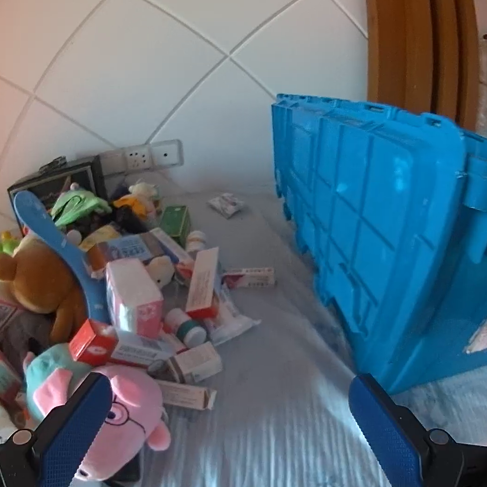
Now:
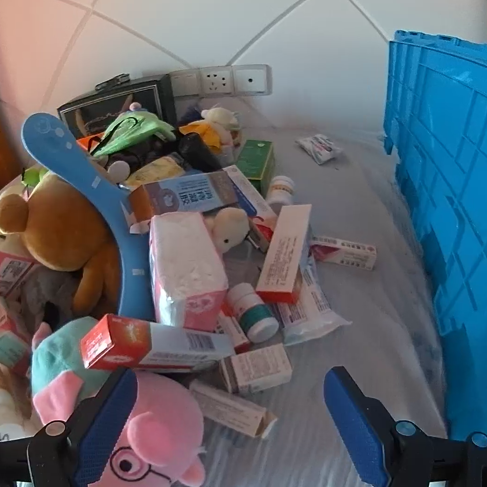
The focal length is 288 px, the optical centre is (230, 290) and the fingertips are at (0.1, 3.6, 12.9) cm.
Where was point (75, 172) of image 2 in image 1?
[49, 235]
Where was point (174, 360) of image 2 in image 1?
[134, 355]
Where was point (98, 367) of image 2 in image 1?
[83, 360]
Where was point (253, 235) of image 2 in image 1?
[178, 276]
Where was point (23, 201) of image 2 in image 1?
[10, 257]
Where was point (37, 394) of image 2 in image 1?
[37, 389]
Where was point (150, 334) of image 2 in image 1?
[116, 332]
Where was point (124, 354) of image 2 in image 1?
[101, 345]
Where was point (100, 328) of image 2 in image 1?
[84, 329]
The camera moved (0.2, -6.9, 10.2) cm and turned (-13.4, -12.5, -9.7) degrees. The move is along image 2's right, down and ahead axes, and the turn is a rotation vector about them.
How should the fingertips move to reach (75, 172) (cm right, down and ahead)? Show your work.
In image 1: (49, 235)
Lens distortion: too large to triangulate
Depth ≈ 21.5 cm
Right of the camera ≈ -13.9 cm
Down from the camera ≈ -10.6 cm
From the fingertips = (right, down, depth) - fingertips = (-13.9, -10.6, 21.5) - (0.1, 3.6, 12.9) = (-14.0, -14.2, 8.6) cm
Between the fingers? no
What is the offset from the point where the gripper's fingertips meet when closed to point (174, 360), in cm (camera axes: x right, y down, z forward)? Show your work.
In image 1: (134, 355)
Lens distortion: small
Without the rotation = (134, 355) rotated by (13.4, 12.5, 9.7) degrees = (198, 274)
Parallax in y = 274 - 360 = -86 px
Pixels from centre = 274 - 290 = -16 px
Depth = (focal length · move down - pixels from centre · move ahead) / parallax = (288 · (-6.9) - (-16) · 10.2) / (-86) = (-1987.2 - (-163.2)) / (-86) = -1824 / (-86) = 21.2 cm
Right of the camera ≈ -4.3 cm
Down from the camera ≈ 5.3 cm
From the fingertips = (right, down, depth) - fingertips = (-4.3, 5.3, 21.2) - (0.1, 3.6, 12.9) = (-4.4, 1.7, 8.3) cm
Between the fingers? no
